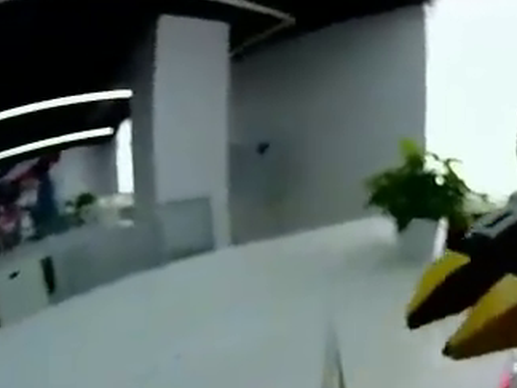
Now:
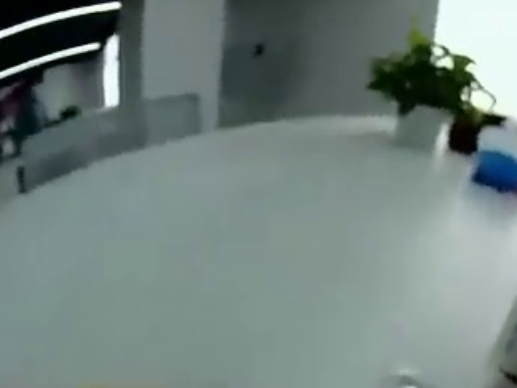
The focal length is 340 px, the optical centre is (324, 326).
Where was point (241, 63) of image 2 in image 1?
[246, 162]
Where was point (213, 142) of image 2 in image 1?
[229, 262]
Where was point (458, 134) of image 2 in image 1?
[453, 238]
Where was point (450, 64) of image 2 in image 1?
[441, 171]
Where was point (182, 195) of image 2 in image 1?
[212, 338]
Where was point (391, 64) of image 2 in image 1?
[387, 177]
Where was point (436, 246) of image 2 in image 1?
out of view
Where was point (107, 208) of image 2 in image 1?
[146, 345]
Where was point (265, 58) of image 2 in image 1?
[268, 157]
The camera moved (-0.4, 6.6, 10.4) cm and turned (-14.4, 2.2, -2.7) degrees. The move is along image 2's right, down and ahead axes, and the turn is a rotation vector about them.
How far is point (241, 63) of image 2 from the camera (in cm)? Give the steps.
Same point in image 1: (246, 162)
Lens distortion: too large to triangulate
Estimated depth ≈ 233.4 cm
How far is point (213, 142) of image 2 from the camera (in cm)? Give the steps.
Same point in image 1: (229, 262)
Lens distortion: too large to triangulate
Estimated depth ≈ 78.7 cm
